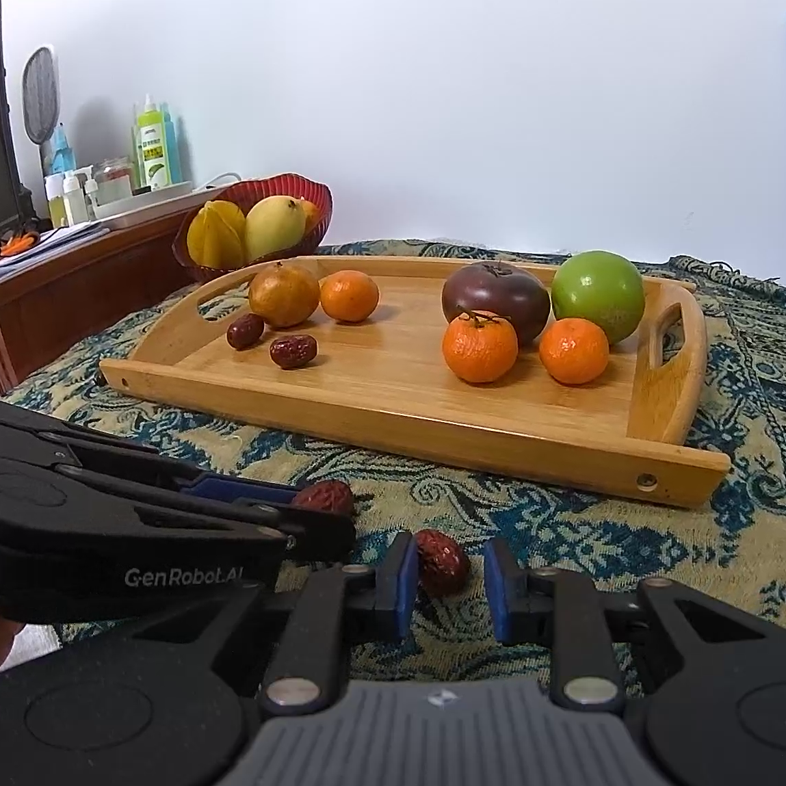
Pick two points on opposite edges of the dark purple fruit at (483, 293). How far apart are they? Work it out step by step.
Physical span ≈ 6.5 cm
Opposite edges: (445, 281), (548, 315)
Apparent span = sqrt((548 - 445)^2 + (315 - 281)^2) = 108 px
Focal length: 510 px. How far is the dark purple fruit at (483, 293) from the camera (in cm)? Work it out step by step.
Distance = focal length * physical span / apparent span = 510 * 6.5 / 108 = 30.7 cm
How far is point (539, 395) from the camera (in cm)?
25.9
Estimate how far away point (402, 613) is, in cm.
9.3
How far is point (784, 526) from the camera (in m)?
0.176
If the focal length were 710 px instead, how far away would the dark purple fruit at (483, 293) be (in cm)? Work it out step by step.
Distance = focal length * physical span / apparent span = 710 * 6.5 / 108 = 42.7 cm
